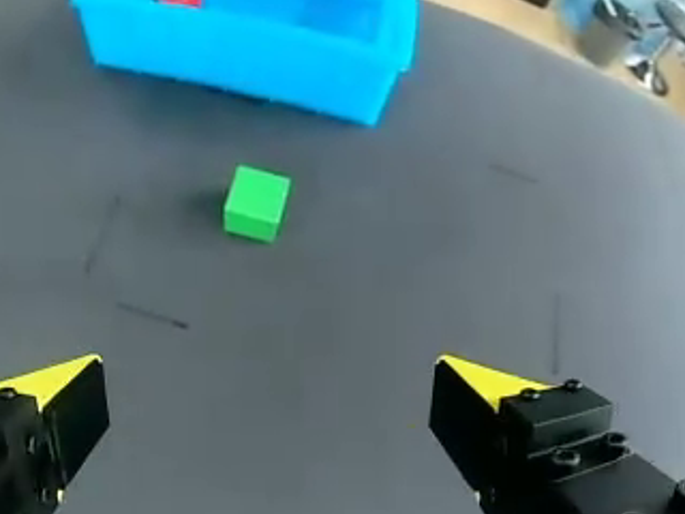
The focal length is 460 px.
The real-world width of the green cube at column 253, row 213 is close to 3 centimeters.
